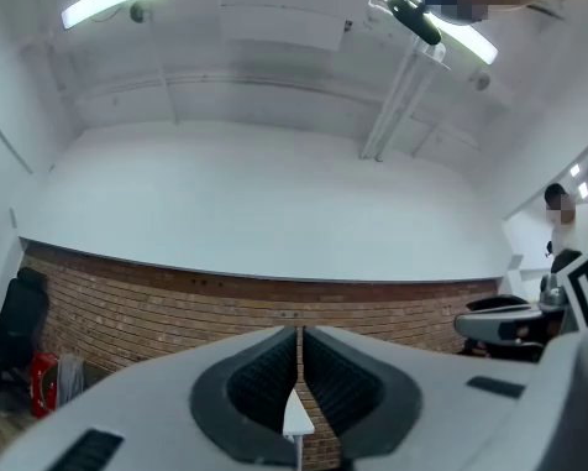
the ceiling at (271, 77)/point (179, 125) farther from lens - Point (179, 125).
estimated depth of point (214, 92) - 154 centimetres.
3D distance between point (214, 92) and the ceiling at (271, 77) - 61 centimetres.
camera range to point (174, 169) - 144 centimetres.
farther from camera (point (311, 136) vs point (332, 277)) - Point (311, 136).
